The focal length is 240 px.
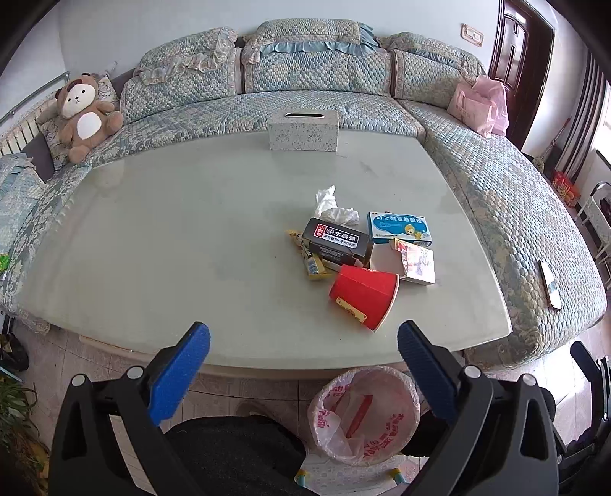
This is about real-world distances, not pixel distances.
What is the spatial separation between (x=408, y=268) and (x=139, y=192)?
676 mm

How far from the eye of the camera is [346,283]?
310mm

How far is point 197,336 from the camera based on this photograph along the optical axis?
9.6 cm

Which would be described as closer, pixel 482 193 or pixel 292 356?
pixel 292 356

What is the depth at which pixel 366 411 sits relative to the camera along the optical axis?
1.971ft

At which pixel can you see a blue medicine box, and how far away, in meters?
[399, 229], 0.369 meters

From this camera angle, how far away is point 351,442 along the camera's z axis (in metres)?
0.448

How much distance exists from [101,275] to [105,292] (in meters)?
0.054

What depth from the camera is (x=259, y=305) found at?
345 mm

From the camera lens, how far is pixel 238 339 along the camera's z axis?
0.314 meters

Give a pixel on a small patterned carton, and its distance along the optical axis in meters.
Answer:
(416, 263), 0.337 meters

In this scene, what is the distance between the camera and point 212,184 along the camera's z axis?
51.5 centimetres

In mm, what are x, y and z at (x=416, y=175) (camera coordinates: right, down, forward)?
(297, -212, 534)

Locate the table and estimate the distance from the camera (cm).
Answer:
[171,229], 43.5 cm

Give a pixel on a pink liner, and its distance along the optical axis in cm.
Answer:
(361, 416), 59.5 cm

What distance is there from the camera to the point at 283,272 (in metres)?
0.377

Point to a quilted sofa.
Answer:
(515, 214)

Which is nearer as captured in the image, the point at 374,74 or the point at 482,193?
the point at 482,193

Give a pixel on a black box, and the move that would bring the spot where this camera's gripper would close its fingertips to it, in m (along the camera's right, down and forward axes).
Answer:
(336, 239), offset (0.051, -0.062, 0.222)

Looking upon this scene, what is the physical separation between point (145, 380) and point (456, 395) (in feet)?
0.348

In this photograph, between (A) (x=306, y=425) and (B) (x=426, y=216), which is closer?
(B) (x=426, y=216)

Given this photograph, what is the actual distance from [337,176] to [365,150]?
0.542ft

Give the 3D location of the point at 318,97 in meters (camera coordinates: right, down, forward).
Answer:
(0.083, -0.857, 1.047)
